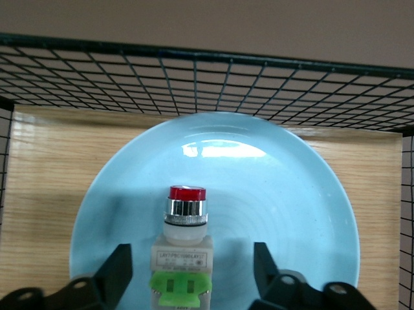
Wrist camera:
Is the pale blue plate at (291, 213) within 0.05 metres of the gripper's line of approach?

No.

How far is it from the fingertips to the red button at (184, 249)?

~0.019 metres.

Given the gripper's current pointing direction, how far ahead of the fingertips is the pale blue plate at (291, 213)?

~0.017 metres.

